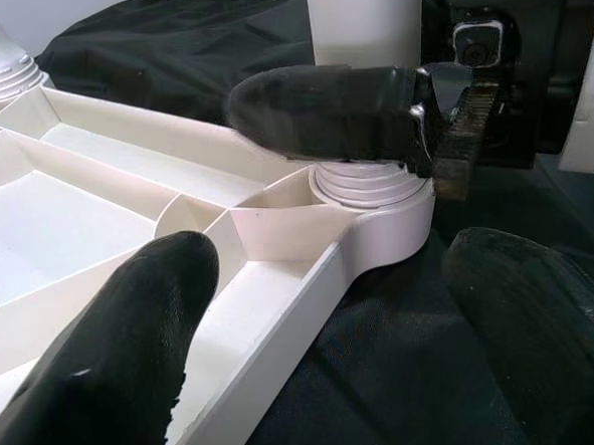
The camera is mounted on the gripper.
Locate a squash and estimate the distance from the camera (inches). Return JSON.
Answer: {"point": null, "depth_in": null}
